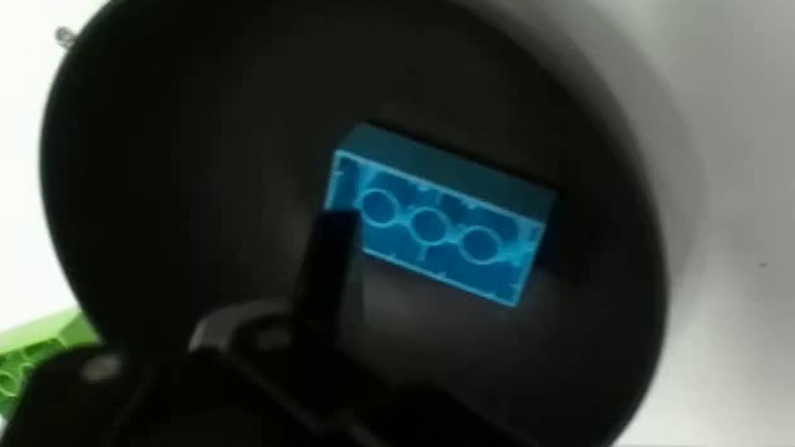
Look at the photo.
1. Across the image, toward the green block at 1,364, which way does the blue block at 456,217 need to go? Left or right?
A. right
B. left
B. left
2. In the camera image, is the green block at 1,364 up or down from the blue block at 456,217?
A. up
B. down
B. down
